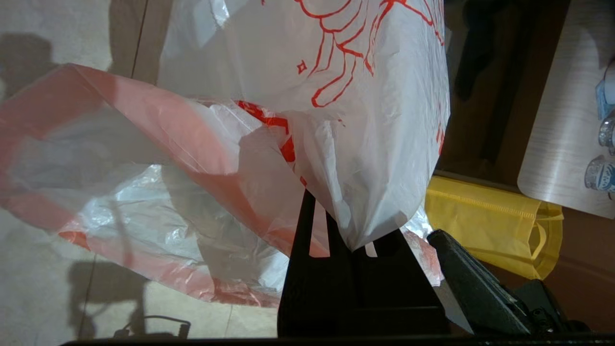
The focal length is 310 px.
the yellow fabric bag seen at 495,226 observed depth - 75 centimetres.
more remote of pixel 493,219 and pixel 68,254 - Pixel 493,219.
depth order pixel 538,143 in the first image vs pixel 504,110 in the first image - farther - Pixel 504,110 in the first image.
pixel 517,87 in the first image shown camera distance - 105 centimetres.
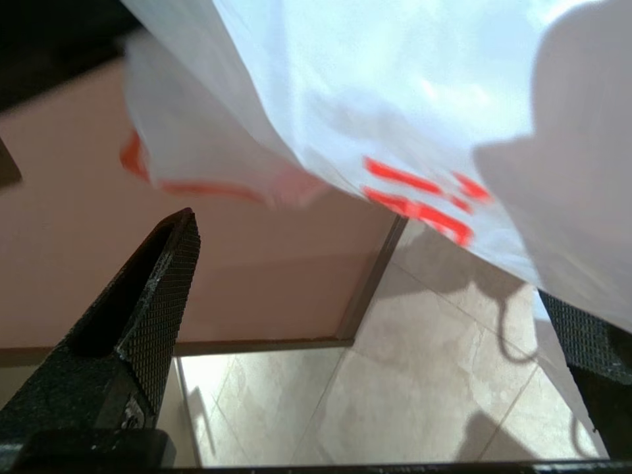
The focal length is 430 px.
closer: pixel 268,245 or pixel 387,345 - Pixel 268,245.
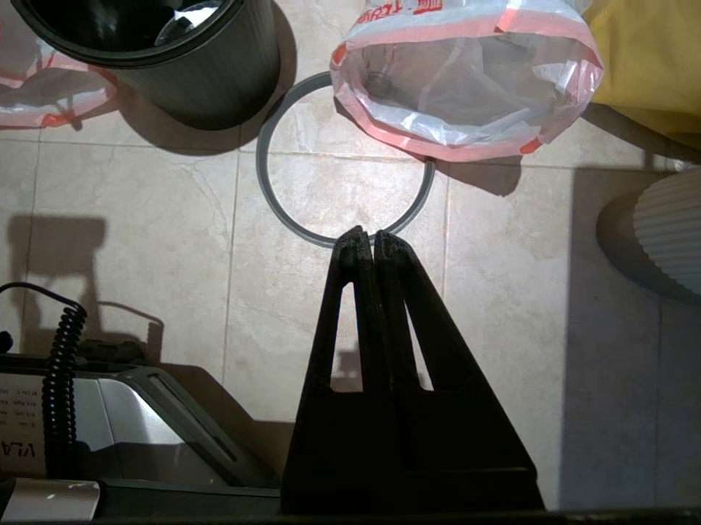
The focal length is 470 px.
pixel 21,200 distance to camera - 69 centimetres.
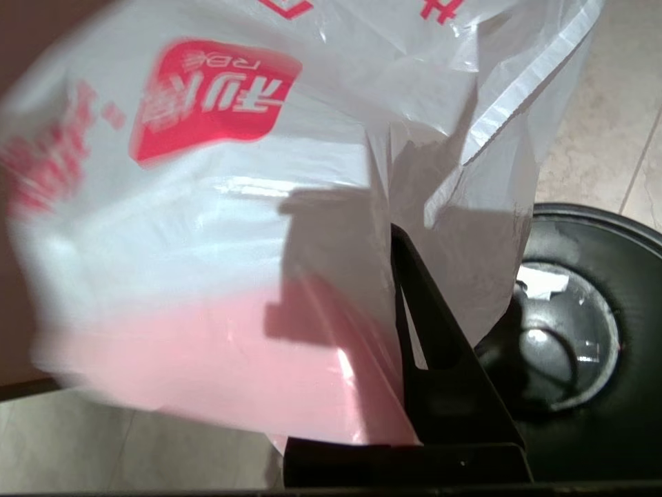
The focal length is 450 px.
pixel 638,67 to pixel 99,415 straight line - 104 centimetres.
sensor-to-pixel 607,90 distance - 57 centimetres.
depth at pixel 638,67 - 56 centimetres.
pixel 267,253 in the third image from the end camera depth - 62 centimetres.
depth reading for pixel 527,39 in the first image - 104 centimetres.
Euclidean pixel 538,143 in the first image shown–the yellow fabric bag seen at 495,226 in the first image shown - 22 centimetres.
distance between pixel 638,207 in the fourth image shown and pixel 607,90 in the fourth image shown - 16 centimetres.
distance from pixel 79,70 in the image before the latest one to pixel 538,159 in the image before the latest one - 69 centimetres.
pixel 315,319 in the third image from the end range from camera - 76 centimetres.
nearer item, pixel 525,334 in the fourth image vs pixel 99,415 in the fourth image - Pixel 525,334 in the fourth image.
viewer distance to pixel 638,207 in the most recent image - 54 centimetres.
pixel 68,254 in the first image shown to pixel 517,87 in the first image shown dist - 134 centimetres.
